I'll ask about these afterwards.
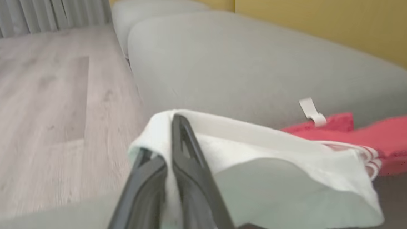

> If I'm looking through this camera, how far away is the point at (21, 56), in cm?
210.4
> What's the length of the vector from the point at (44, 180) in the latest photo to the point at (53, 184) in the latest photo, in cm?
4.7
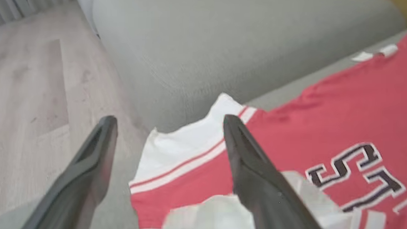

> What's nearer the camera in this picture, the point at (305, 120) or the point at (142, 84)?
point at (305, 120)
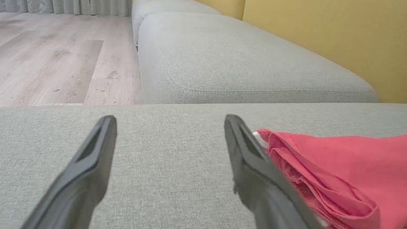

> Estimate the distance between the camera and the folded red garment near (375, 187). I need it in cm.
22.8
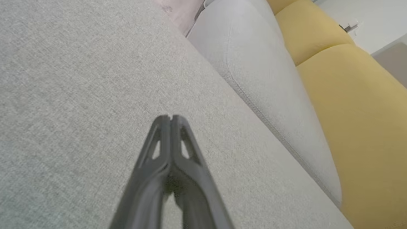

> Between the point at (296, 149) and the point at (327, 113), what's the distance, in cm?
58.0
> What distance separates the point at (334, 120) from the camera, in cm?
114.7
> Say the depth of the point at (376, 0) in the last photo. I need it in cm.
226.2
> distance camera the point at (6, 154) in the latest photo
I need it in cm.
12.3
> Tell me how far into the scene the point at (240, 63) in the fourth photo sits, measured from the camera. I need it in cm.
68.8
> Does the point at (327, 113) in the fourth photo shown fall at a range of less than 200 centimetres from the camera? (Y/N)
Y.
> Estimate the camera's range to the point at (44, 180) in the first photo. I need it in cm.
84.7
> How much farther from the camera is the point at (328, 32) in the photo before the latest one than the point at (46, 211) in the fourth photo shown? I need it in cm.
83.7
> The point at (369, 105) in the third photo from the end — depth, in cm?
30.0
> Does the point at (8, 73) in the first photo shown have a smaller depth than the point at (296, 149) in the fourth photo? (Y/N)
N.
